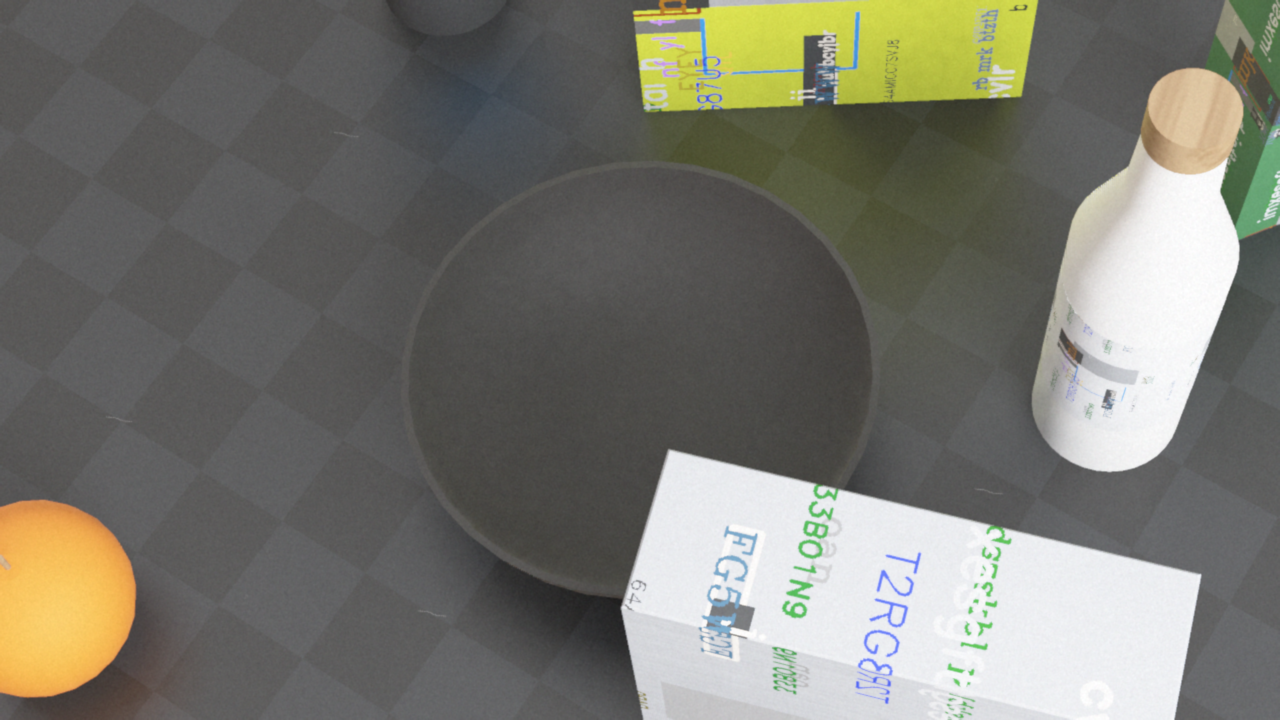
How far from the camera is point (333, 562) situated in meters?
0.929

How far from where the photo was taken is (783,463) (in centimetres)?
92.4

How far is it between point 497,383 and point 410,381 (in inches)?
2.09

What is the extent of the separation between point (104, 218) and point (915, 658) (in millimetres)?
478

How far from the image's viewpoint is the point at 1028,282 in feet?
3.165

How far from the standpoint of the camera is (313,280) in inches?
38.80

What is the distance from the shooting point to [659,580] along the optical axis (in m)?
0.699

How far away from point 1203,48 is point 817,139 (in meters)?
0.177

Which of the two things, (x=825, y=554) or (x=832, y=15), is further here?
(x=832, y=15)

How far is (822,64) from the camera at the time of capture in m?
0.978

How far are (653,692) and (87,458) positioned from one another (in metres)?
0.309

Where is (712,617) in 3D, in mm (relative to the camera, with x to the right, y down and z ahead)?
(22, 78, 693)

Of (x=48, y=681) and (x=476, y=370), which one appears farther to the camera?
(x=476, y=370)

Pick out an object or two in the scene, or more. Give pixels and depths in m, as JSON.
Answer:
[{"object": "bottle", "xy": [1142, 283], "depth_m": 0.791}]

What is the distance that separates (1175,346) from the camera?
0.823 metres

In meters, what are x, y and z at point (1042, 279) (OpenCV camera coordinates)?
(0.171, -0.034, 0.965)

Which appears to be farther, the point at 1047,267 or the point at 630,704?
the point at 1047,267

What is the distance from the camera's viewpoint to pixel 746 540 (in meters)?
0.703
